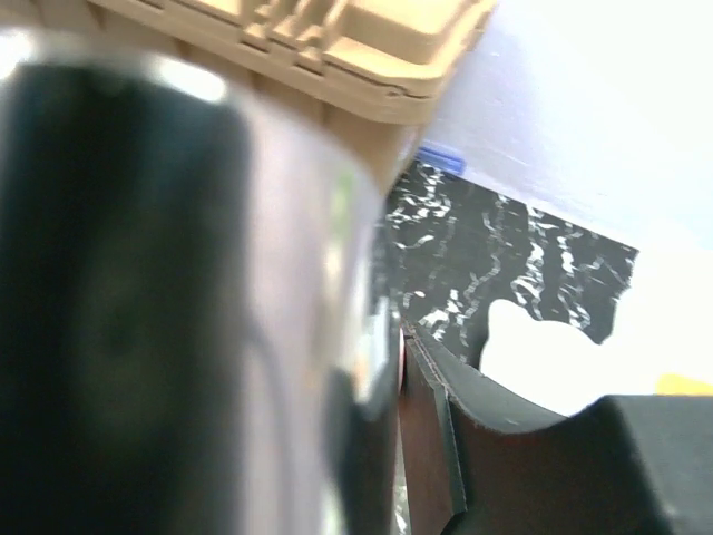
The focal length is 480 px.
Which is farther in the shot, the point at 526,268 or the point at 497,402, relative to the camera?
the point at 526,268

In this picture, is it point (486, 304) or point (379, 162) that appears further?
point (486, 304)

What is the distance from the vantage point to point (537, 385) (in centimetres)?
36.3

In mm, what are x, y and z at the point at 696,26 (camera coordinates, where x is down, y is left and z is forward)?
(-206, -291, 417)

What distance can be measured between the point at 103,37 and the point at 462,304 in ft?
1.19

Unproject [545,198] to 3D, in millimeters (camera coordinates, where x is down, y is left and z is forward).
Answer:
(-77, -213, 550)

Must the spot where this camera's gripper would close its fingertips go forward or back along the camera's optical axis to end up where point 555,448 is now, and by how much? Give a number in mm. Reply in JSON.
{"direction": "back", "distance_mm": 106}

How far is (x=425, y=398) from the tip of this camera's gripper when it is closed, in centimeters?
6.6

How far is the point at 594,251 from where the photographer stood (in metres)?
0.52

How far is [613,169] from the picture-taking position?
51.3 centimetres

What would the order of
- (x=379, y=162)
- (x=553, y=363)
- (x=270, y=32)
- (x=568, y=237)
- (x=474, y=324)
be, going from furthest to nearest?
(x=568, y=237) → (x=474, y=324) → (x=553, y=363) → (x=379, y=162) → (x=270, y=32)

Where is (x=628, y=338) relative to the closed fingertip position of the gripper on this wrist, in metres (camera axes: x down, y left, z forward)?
(0.018, -0.152, 0.102)

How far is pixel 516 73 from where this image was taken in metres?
0.49

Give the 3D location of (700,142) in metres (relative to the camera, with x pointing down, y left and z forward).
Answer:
(-0.121, -0.332, 0.470)

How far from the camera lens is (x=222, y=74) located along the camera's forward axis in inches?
13.54

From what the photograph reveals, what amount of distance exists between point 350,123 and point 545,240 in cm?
28.4

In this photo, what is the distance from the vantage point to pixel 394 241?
0.46m

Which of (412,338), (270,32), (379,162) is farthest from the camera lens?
(379,162)

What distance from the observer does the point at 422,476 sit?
3.55 inches

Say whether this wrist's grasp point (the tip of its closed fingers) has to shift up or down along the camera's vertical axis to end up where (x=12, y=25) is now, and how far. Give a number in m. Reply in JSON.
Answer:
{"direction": "up", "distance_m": 0.218}

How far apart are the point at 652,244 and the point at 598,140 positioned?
0.461 ft

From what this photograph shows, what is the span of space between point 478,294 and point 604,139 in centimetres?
21.9

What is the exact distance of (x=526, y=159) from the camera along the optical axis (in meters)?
0.54

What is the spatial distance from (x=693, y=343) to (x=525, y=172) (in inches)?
12.61

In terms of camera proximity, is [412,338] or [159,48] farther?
[159,48]

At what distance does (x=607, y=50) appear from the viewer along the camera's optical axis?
1.475ft

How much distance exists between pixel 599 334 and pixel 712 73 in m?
0.25
